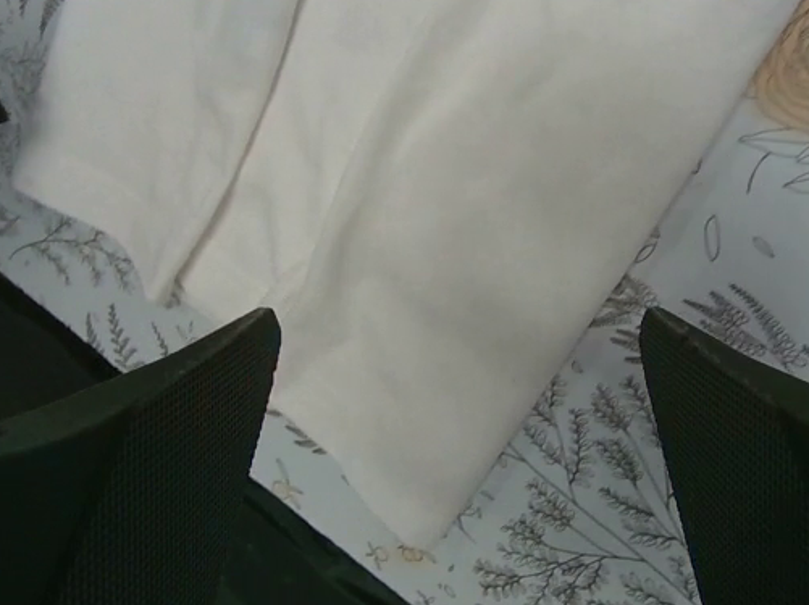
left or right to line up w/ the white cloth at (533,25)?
Looks like right.

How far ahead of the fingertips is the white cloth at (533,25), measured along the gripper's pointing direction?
Approximately 3.8 in.

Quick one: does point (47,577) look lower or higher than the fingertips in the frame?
In the frame, point (47,577) appears lower than the fingertips.

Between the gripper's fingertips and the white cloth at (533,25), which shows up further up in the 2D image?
In the 2D image, the white cloth at (533,25) appears further up.

